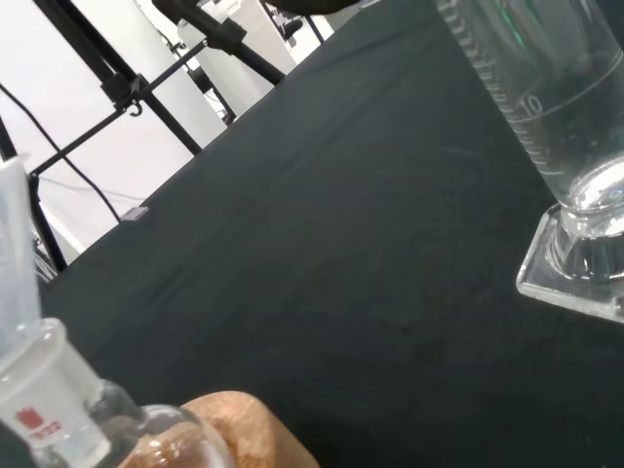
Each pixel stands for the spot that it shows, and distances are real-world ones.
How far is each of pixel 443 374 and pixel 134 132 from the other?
2203 millimetres

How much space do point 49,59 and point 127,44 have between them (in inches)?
11.72

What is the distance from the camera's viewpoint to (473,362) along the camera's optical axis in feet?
0.62

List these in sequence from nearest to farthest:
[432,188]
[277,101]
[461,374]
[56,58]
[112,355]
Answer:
[461,374] < [432,188] < [112,355] < [277,101] < [56,58]

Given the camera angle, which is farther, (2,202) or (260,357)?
(260,357)

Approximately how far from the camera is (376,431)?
190 millimetres

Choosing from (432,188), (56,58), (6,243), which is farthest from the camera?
(56,58)

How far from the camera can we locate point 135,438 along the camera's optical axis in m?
0.16

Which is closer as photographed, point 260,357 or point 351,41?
point 260,357

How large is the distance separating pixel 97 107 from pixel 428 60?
1930mm

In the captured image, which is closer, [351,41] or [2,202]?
[2,202]

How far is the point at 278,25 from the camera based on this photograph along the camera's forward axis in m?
3.12

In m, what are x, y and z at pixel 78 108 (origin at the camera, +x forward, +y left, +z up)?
(2.115, 0.831, 0.445)

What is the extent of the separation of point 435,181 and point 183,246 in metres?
0.21

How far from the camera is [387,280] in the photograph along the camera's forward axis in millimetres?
253

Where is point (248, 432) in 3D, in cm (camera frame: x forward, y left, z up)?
(17.5, 1.9, -5.8)

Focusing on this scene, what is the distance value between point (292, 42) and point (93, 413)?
3300 mm

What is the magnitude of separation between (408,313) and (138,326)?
0.20m

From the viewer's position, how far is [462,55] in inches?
16.66

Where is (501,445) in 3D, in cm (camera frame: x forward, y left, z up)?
(16.1, -5.0, -5.7)

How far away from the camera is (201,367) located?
0.28m

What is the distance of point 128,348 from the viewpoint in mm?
351

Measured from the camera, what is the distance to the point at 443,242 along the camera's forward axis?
253 mm
